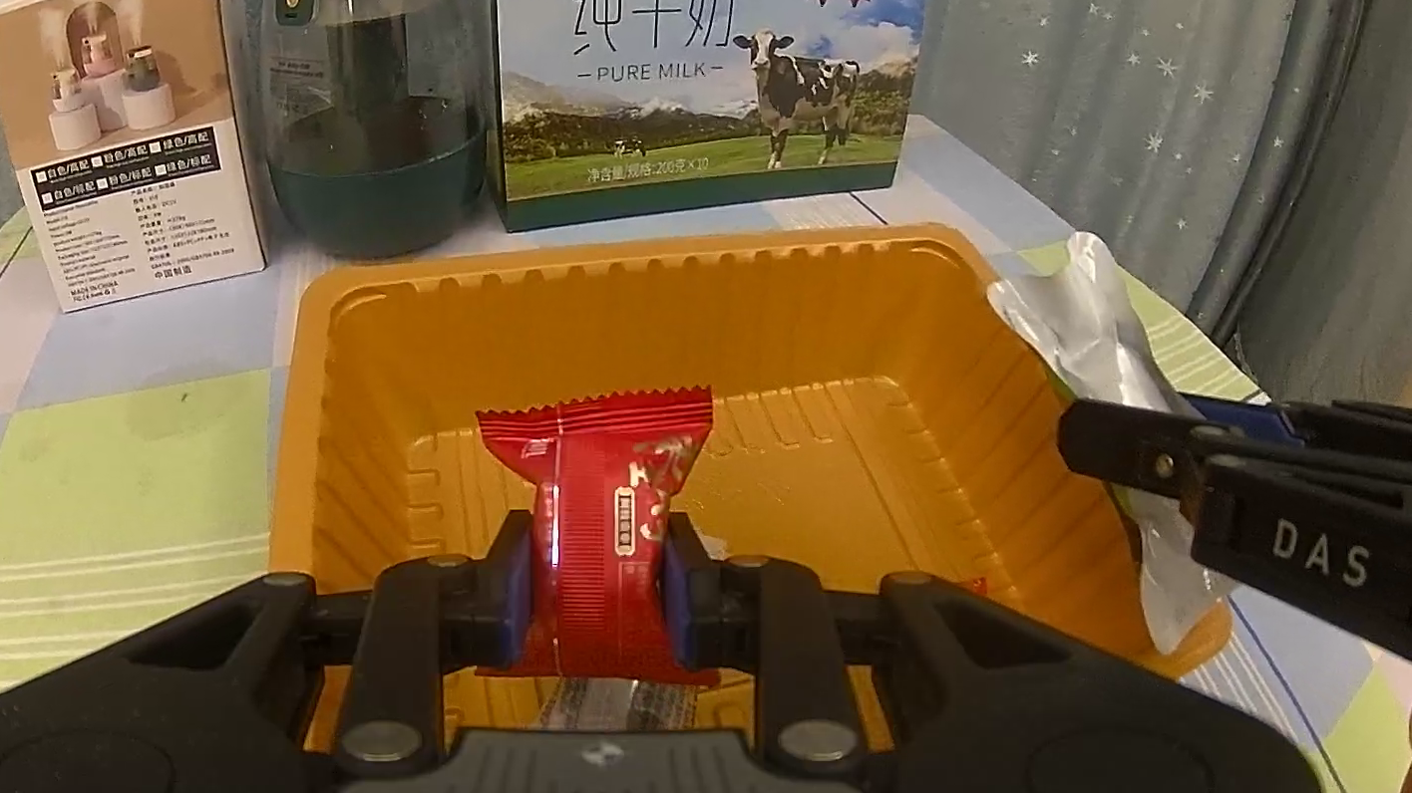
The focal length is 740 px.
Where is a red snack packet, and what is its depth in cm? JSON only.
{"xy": [606, 465], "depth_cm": 14.4}
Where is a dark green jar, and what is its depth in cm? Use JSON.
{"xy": [368, 65], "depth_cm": 34.2}
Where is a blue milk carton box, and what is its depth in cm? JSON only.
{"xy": [689, 38], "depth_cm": 38.5}
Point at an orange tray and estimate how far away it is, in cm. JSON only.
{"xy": [882, 420], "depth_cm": 30.6}
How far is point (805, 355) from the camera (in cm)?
31.1
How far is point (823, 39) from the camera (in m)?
0.406
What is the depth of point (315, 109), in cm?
34.3
